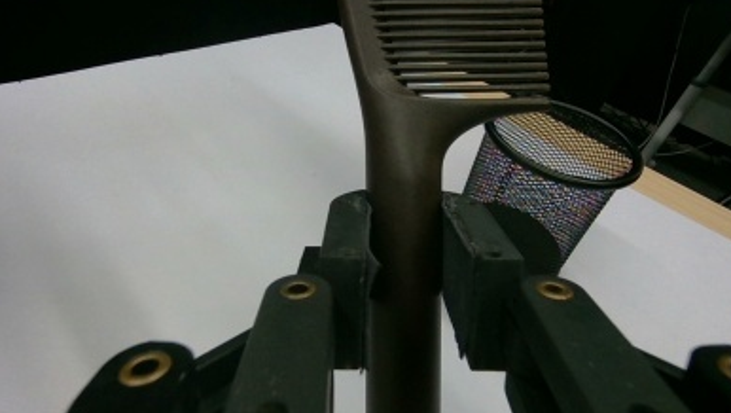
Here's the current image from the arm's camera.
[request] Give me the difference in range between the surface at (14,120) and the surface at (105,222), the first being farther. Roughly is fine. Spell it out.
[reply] Six centimetres
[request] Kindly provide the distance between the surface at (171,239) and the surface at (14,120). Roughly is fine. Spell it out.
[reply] Nineteen centimetres
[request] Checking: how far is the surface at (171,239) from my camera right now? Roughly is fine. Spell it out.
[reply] Twenty-seven centimetres
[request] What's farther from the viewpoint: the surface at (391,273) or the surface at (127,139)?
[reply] The surface at (127,139)
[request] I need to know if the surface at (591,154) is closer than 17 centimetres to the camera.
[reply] No
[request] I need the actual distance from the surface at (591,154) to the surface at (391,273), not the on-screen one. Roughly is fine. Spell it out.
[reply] Twenty-three centimetres
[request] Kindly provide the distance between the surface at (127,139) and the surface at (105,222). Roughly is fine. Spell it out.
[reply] Nine centimetres
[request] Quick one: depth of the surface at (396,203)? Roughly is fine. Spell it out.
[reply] Eight centimetres
